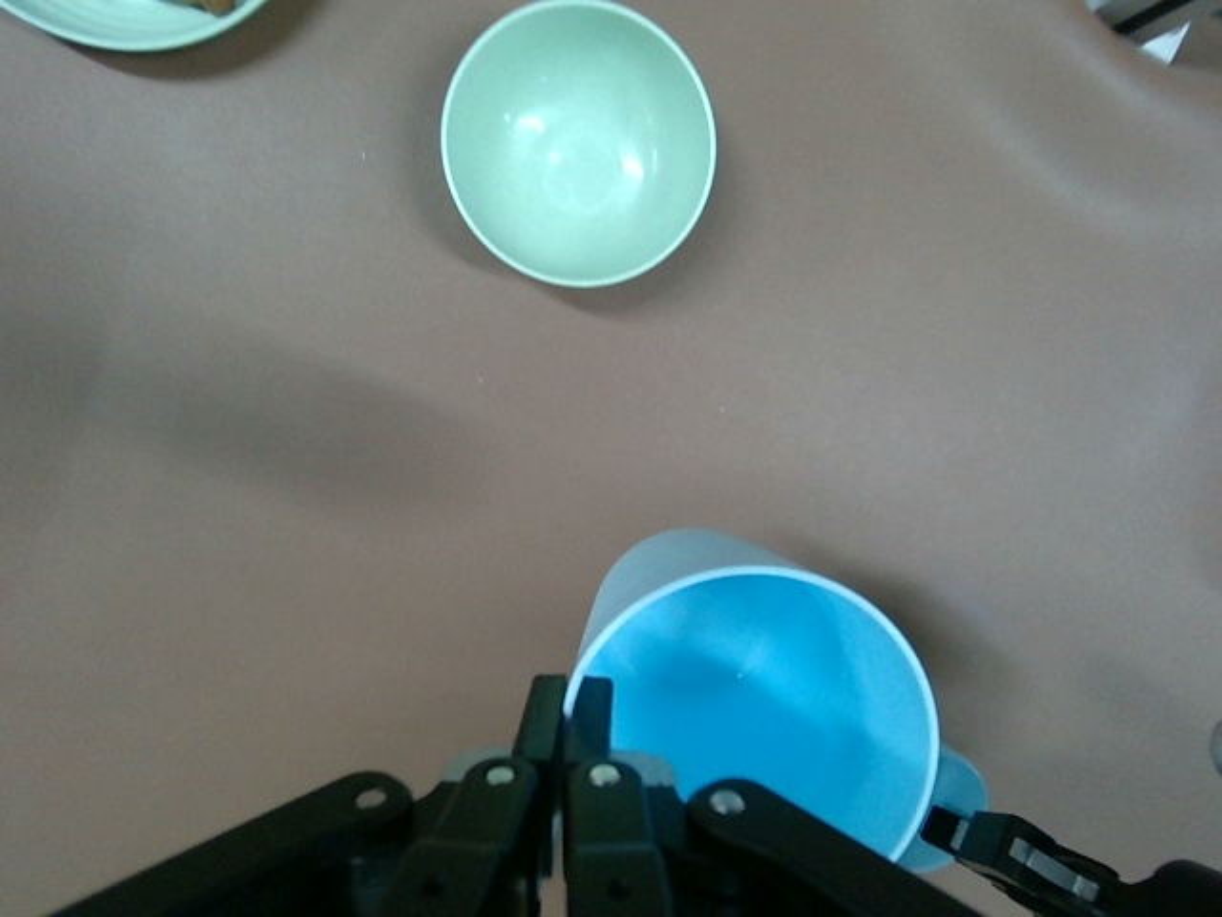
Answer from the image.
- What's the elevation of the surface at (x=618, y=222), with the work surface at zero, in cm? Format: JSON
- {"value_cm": 2.0}
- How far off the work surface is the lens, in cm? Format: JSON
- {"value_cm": 43.6}
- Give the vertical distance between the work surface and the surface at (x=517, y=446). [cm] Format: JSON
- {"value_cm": 0.0}
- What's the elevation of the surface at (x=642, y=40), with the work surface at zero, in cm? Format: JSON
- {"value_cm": 4.6}
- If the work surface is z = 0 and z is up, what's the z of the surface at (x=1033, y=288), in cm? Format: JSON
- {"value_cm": 0.0}
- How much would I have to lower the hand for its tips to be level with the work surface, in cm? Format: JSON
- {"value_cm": 28.4}
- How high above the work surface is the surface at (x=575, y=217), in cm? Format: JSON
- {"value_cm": 1.5}
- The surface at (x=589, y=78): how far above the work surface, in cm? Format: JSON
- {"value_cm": 2.1}
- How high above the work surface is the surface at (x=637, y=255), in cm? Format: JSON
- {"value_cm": 4.3}
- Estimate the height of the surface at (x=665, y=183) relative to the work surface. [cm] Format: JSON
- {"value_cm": 3.0}
